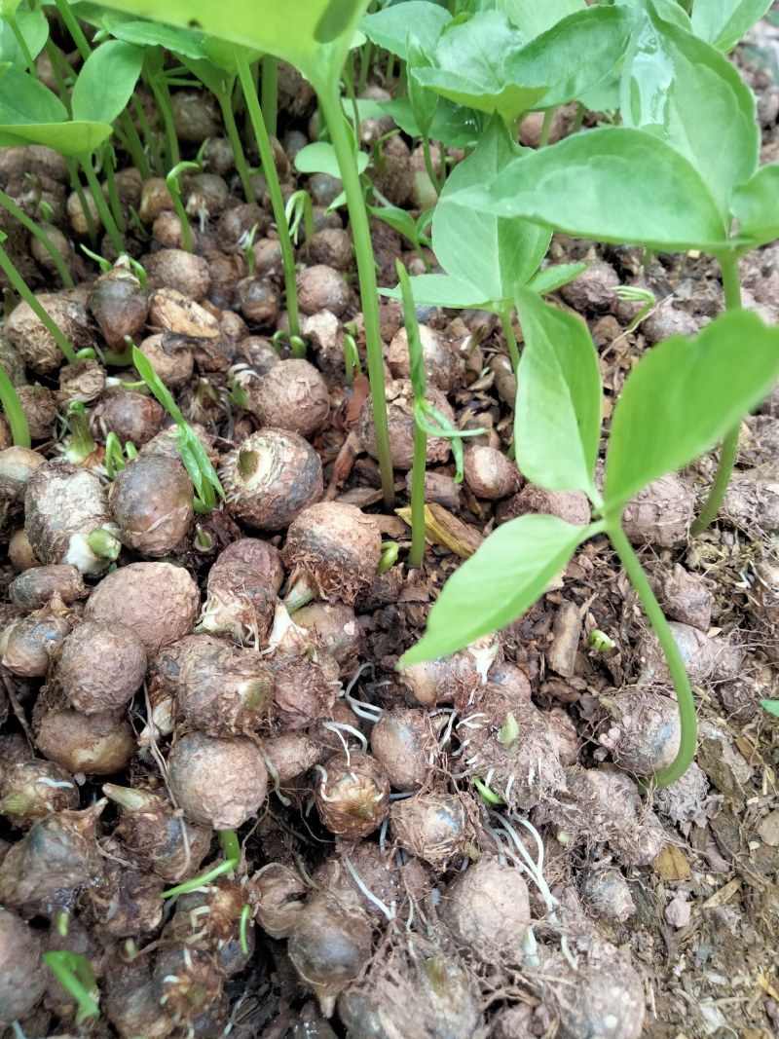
### Would the leaf stem @ column 364, row 276 be more than 3.9 in from the camera in this shot? Return JSON.
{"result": true}

### Which is further into the scene, the brown tuber @ column 329, row 947 or the green sprout @ column 186, row 438? Return JSON.
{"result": "green sprout"}

### How far does the camera sit from the green seedling @ column 424, row 424, in inches? Return JSON.
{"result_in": 7.5}

### Work out how far the green leaf @ column 609, row 191 is from the camera's viewpoint. (Unit: inches) Return JSON.
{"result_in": 6.6}

### What's the distance from my viewpoint to the point at column 102, row 755, in inches? Return JSON.
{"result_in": 7.9}

### For this image, is the wood chip @ column 447, row 530 less than 6.5 in away from the camera? Return JSON.
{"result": false}

### For this image, is the point at column 7, row 649 less than 20 in away from the camera? Return JSON.
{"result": true}

### Could you check which is nearer to the camera, the point at column 84, row 253 or the point at column 747, row 8? Return JSON.
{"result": "point at column 747, row 8"}

